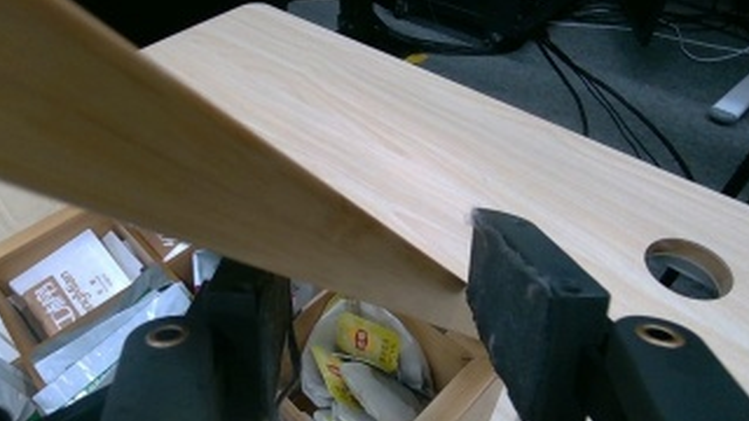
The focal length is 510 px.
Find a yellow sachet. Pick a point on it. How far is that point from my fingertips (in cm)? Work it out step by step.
Where the fingertips would meet: pixel (376, 244), depth: about 11.2 cm
Yellow sachet: pixel (366, 337), depth: about 24.1 cm
Ahead = object depth - fingertip depth = 24.1 - 11.2 = 12.9 cm
Right of the fingertips: about 0.5 cm
Down from the fingertips: about 5.2 cm
Total distance = sqrt(ahead^2 + right^2 + down^2) = sqrt(12.9^2 + 0.5^2 + 5.2^2) = 13.9 cm
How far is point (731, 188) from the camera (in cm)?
83.3
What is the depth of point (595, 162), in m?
0.399
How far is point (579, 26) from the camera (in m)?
1.816
